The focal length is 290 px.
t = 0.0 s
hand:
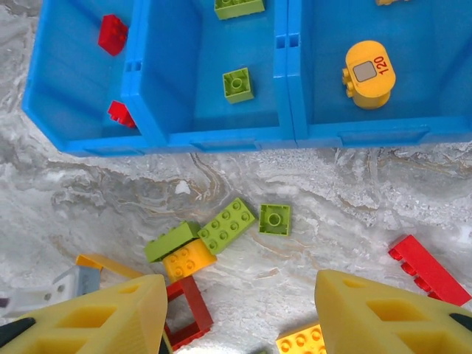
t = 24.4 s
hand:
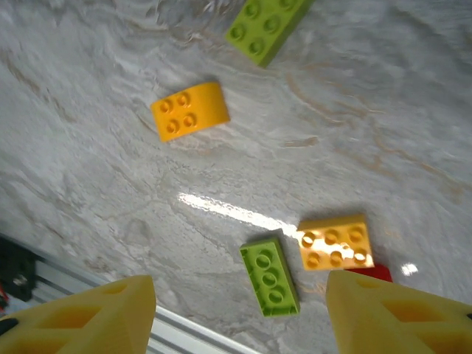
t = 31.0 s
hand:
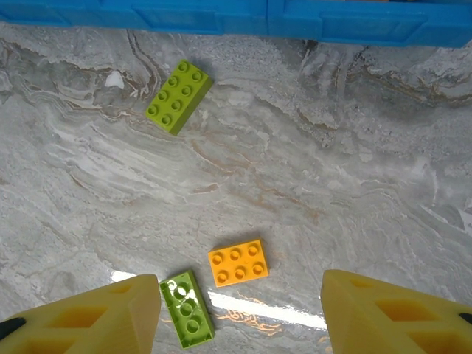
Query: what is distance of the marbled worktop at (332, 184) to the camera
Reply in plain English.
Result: 258 millimeters, roughly.
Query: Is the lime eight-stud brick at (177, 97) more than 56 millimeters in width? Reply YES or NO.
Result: NO.
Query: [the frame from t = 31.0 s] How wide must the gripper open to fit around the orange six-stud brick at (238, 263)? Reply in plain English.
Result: 31 millimeters or so.
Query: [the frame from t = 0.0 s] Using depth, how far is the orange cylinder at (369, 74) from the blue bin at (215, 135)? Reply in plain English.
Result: About 167 millimeters, straight-line.
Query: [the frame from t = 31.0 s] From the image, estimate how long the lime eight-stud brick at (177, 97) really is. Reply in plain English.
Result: Somewhere around 63 millimeters.
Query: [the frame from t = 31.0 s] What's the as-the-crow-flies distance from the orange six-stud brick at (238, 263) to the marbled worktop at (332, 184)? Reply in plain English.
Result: About 109 millimeters.
